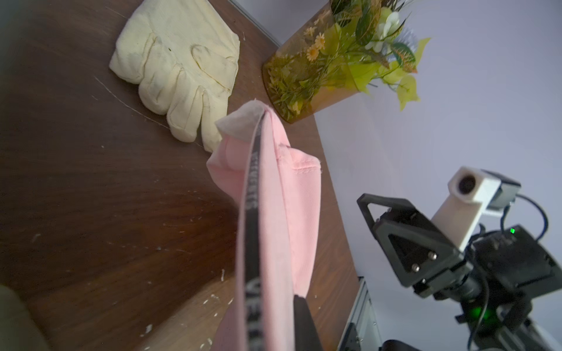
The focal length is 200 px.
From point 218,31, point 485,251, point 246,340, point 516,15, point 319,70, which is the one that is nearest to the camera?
point 246,340

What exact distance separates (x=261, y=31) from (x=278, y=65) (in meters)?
0.148

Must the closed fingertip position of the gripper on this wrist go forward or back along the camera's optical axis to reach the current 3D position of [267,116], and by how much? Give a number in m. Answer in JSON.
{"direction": "forward", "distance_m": 0.019}

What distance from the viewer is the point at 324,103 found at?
0.433 metres

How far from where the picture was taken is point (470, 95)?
0.481 metres

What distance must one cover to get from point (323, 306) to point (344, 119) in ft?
1.658

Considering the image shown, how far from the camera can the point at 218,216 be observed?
0.252 m

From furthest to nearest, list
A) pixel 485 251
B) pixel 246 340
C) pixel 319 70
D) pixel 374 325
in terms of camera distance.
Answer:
1. pixel 374 325
2. pixel 319 70
3. pixel 485 251
4. pixel 246 340

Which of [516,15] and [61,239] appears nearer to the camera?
[61,239]

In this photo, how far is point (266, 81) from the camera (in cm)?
42.5

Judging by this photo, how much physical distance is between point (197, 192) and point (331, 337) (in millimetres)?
394

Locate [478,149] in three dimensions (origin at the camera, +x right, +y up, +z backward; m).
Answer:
(0.485, 0.096, -0.484)

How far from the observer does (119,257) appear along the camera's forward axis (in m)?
0.164

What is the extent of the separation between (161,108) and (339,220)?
0.542 meters

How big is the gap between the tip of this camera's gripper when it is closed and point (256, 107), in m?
0.106

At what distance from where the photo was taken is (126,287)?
16.2 centimetres

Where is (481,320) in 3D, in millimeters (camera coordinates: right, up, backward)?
(248, -150, -243)

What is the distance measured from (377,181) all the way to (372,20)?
399 mm

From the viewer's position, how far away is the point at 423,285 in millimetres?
211

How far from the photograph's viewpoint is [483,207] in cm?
19.7

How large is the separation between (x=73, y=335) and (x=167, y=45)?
27.9cm

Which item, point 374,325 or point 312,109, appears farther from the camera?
point 374,325

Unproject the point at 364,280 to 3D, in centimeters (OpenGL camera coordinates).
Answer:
(27.6, -28.0, -65.7)

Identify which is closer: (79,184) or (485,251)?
(79,184)

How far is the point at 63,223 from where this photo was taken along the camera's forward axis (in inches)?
5.60

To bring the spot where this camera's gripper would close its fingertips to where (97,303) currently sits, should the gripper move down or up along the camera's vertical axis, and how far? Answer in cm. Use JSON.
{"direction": "down", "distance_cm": 2.8}

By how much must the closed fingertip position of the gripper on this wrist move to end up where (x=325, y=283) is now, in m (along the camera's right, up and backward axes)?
(0.097, -0.144, -0.346)
